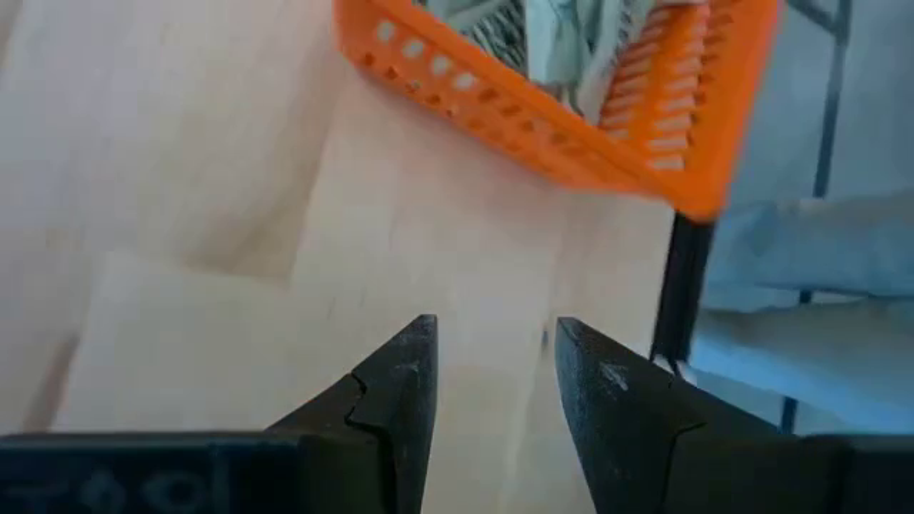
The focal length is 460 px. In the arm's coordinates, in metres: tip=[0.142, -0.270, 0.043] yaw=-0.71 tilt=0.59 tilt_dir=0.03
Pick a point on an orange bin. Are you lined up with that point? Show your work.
Orange bin: pixel (659, 150)
Where the gripper would land: (429, 325)
Error right in the picture ≈ 0.056 m
Error up in the picture ≈ 0.053 m
Picture right, in the arm's axes = (cos(yaw), sin(yaw)) = (cos(-0.71), sin(-0.71)) = (0.758, -0.652)
Picture up, in the arm's axes = (-sin(yaw), cos(yaw)) = (0.652, 0.758)
Move = error right × picture right + error up × picture up = 0.056 × (0.758, -0.652) + 0.053 × (0.652, 0.758) = (0.077, 0.004) m
Goal = tip + move = (0.142, -0.270) + (0.077, 0.004) = (0.219, -0.266) m
Length of the move = √(0.077² + 0.004²) = 0.077 m
Lined up (within 0.02 m)? 0.077 ≥ 0.02, so no
